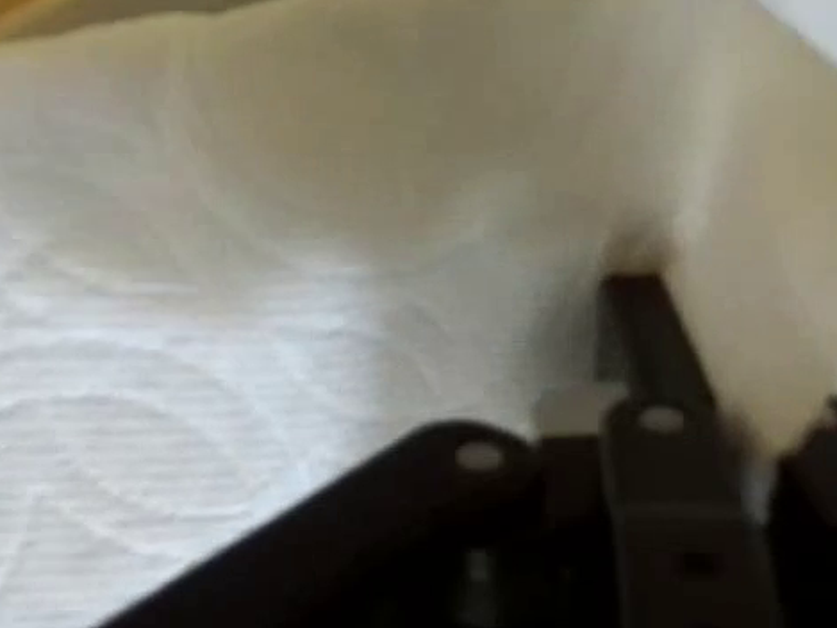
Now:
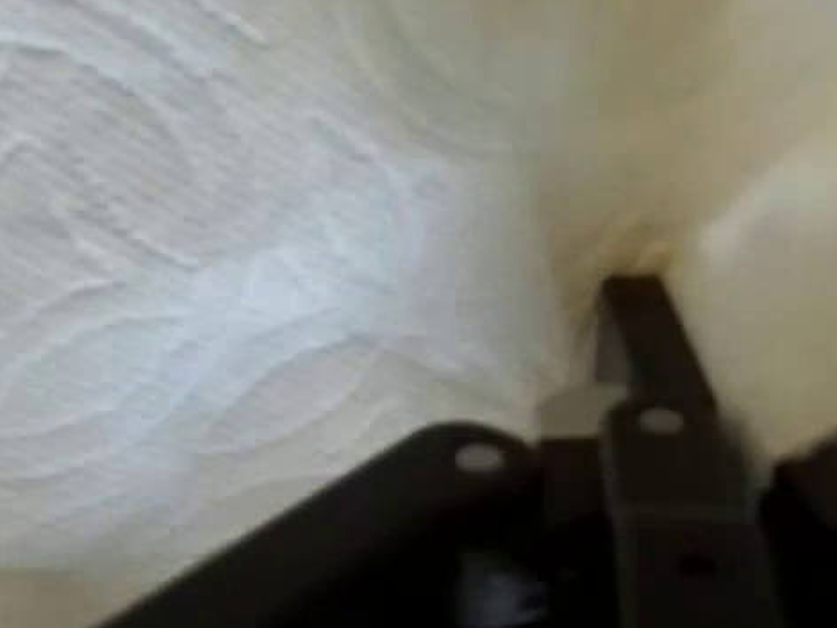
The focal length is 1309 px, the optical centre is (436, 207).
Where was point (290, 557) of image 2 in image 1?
on the gripper
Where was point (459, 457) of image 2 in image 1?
on the gripper
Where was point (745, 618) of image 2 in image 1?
on the gripper
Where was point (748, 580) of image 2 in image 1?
on the gripper
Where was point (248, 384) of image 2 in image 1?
out of view
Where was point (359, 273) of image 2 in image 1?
out of view
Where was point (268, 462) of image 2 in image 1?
out of view
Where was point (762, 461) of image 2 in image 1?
on the gripper
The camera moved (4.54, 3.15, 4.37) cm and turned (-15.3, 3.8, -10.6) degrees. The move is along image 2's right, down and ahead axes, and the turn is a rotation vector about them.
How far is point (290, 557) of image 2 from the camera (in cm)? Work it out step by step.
In image 1: it moves with the camera, so can't triangulate
Depth by eye: about 10.6 cm
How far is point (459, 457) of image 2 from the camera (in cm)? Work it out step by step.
In image 1: it moves with the camera, so can't triangulate
Depth by eye: about 11.9 cm
